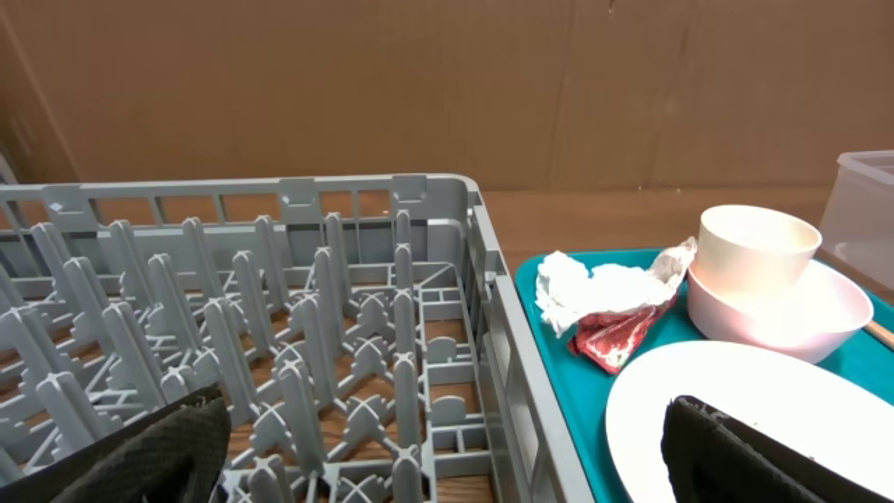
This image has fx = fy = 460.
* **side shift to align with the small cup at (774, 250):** Right 8.6 in.
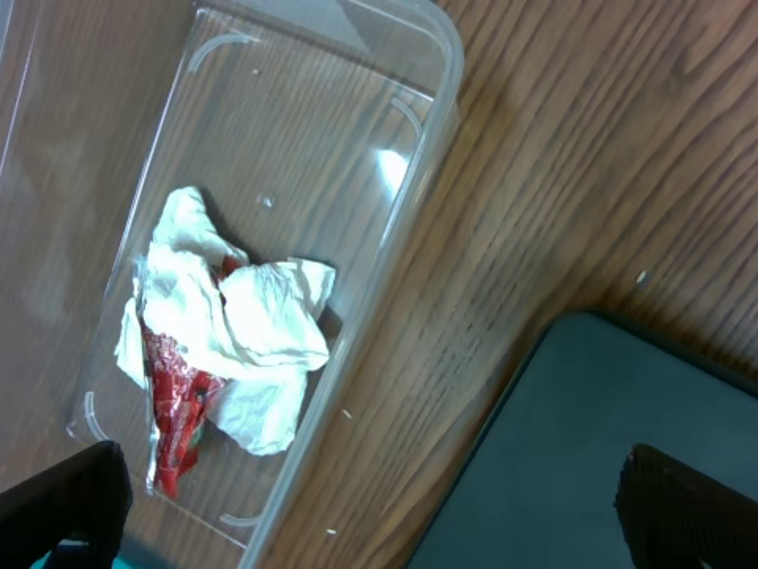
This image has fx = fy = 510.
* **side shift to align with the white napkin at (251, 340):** Left 2.4 in.
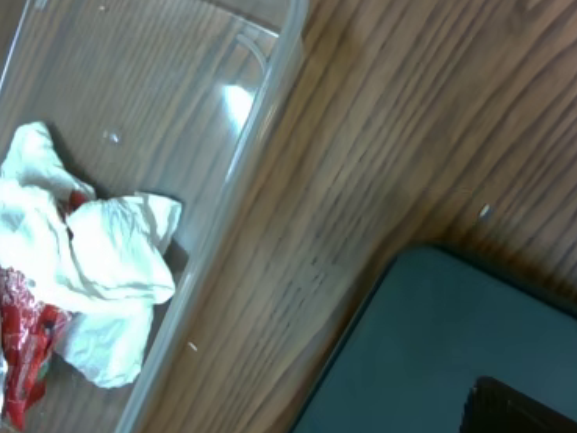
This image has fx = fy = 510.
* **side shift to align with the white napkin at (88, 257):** Left 2.6 in.
